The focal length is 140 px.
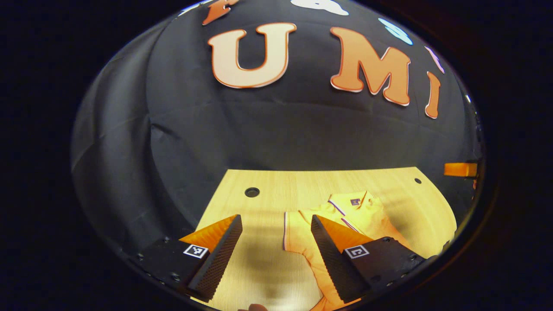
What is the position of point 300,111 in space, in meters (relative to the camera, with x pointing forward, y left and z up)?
(0.463, -0.085, 0.193)

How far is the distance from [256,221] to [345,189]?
1.198 ft

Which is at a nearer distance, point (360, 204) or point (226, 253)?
point (226, 253)

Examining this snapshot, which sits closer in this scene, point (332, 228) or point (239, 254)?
point (332, 228)

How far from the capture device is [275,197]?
0.494m

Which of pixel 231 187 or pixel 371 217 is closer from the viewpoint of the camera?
pixel 371 217

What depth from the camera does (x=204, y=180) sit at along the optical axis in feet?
1.992

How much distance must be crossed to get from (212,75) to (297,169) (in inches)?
23.01

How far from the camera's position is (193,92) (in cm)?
41.9

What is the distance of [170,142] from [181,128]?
0.087 m

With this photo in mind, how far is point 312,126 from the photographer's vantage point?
495mm

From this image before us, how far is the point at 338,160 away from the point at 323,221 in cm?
50.9

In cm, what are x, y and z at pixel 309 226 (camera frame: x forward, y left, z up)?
(36.0, -9.7, -22.8)

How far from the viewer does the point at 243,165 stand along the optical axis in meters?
0.633

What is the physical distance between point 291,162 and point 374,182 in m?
0.399

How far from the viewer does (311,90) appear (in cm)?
40.6

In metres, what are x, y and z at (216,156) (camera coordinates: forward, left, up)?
(0.589, 0.278, 0.014)

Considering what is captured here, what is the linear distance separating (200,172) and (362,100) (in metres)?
0.771

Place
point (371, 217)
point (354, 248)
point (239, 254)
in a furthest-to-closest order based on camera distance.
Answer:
point (371, 217) → point (239, 254) → point (354, 248)

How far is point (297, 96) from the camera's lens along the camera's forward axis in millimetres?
429

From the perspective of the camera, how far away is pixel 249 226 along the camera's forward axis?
1.223 feet

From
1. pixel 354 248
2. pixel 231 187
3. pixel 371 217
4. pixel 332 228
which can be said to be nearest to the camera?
pixel 354 248

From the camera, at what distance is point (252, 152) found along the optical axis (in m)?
0.590
